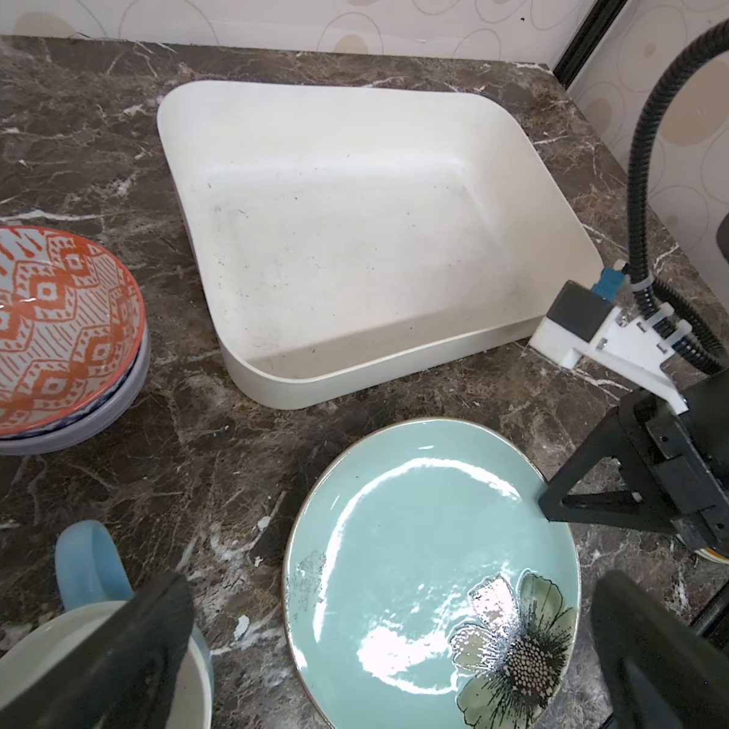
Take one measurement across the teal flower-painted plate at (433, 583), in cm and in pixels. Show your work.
Real size ≈ 20.1 cm
Edge pixels: (284, 573), (578, 573)
Size in the image = 578 - 284 = 294 px
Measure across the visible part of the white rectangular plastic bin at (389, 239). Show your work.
Real size ≈ 36.7 cm
Edge pixels: (196, 260), (538, 157)
Size in the image = √((538 - 196)² + (260 - 157)²) = 357 px
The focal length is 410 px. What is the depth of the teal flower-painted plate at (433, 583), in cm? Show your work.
Depth = focal length · real size / size in the image = 410 · 20.1 / 294 = 28.0 cm
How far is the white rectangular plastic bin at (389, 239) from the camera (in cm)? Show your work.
Depth = focal length · real size / size in the image = 410 · 36.7 / 357 = 42.1 cm
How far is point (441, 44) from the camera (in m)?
0.602
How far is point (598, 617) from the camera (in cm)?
9.3
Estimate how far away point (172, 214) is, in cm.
35.7
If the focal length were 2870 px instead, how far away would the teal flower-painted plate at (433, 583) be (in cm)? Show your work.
Depth = focal length · real size / size in the image = 2870 · 20.1 / 294 = 196.2 cm
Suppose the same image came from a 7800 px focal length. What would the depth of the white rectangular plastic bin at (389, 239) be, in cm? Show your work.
Depth = focal length · real size / size in the image = 7800 · 36.7 / 357 = 801.8 cm
